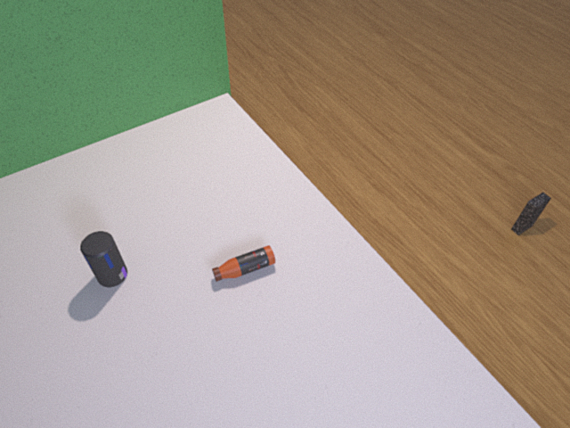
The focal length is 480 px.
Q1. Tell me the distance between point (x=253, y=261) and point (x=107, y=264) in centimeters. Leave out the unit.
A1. 29.8

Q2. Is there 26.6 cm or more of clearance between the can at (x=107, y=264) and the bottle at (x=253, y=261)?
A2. no

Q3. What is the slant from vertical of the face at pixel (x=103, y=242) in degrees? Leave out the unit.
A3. 90

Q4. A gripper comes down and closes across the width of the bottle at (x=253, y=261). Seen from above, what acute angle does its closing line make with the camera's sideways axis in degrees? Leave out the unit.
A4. 65

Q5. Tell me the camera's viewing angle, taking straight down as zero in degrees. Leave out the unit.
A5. 39

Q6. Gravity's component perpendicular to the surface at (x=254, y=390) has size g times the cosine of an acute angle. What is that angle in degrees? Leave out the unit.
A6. 0

